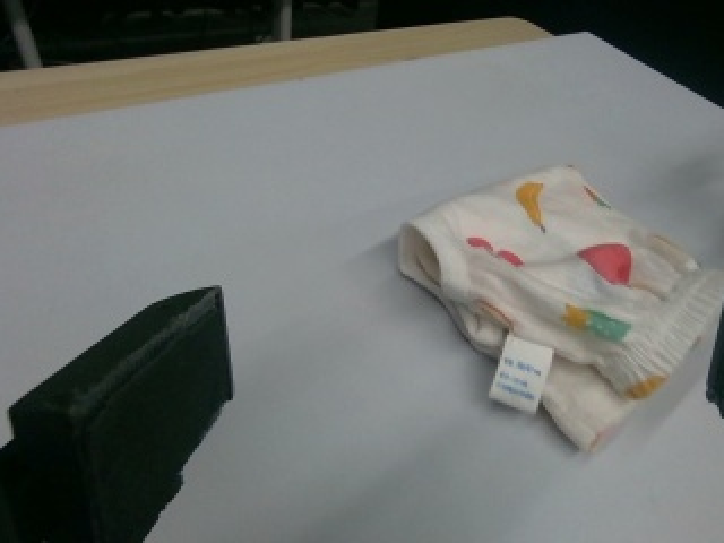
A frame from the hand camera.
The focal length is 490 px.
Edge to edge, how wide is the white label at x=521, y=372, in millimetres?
about 19 mm
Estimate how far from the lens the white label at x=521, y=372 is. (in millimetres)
about 200 mm
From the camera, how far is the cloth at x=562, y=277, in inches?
about 9.1 in
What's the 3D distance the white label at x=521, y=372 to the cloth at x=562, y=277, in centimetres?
about 5.6 cm
